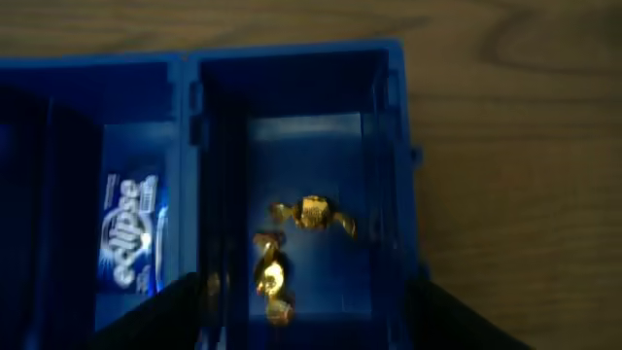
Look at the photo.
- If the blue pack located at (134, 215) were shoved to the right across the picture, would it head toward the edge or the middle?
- The middle.
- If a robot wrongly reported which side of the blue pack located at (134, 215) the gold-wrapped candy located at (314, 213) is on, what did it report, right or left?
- Left.
